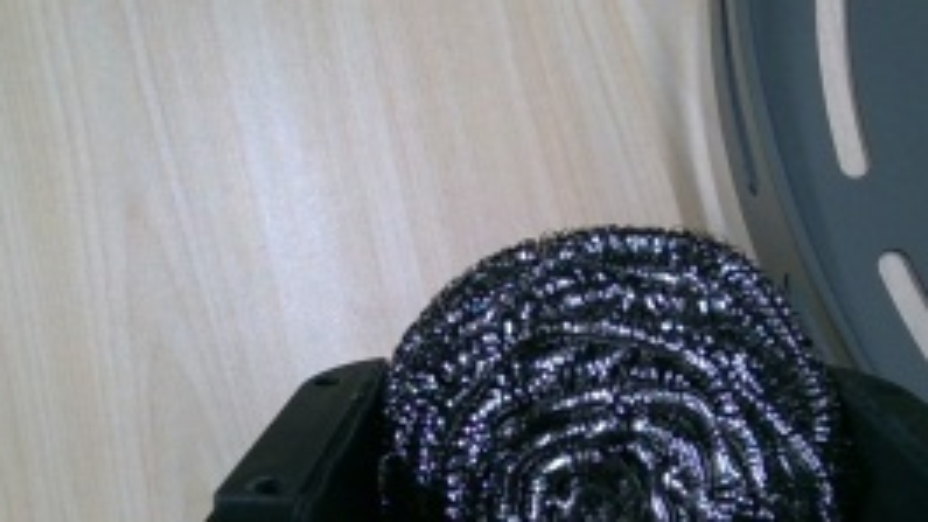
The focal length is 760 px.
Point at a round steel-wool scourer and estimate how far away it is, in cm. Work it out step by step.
Position in the image: (611, 404)
Edge pixels: (387, 474), (832, 487)
Apparent size = sqrt((832 - 387)^2 + (487 - 474)^2) = 445 px
Actual size: about 4.3 cm
Depth = focal length * actual size / apparent size = 760 * 4.3 / 445 = 7.3 cm
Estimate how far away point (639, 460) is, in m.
0.068
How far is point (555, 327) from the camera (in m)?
0.072
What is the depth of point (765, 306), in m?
0.071
